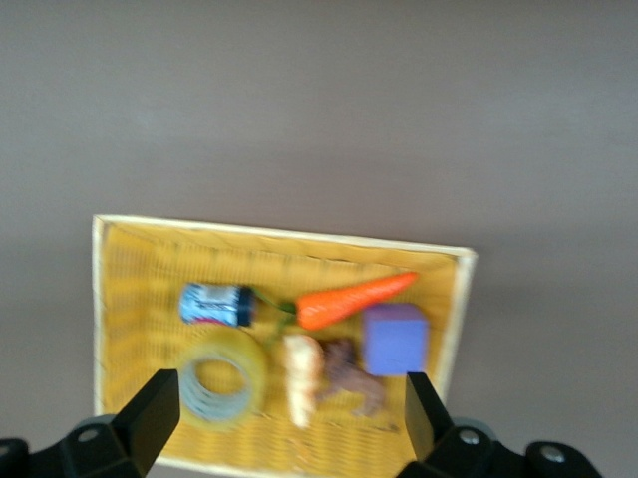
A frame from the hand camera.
Which horizontal and vertical shift centers the end effector on the yellow basket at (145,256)? Left: 7.6 inches, up: 0.3 inches.
How do I reposition the tool tip sideways and up or down so it's aimed at the tape? Left: 4.4 inches, down: 7.1 inches.
how much further does the gripper need to advance to be level with the yellow basket About 11.5 inches.
How much reach is still needed along the approach axis to get level with the carrot at (320,309)? About 10.6 inches.
What is the forward (approach-axis) distance from the jaw tips to the purple block? About 9.6 inches.
How far forward is the tape, measured from the fingertips along where the gripper points? About 11.0 inches.
Tell me which way, left or right, the TCP should go for the carrot at (320,309). Right.
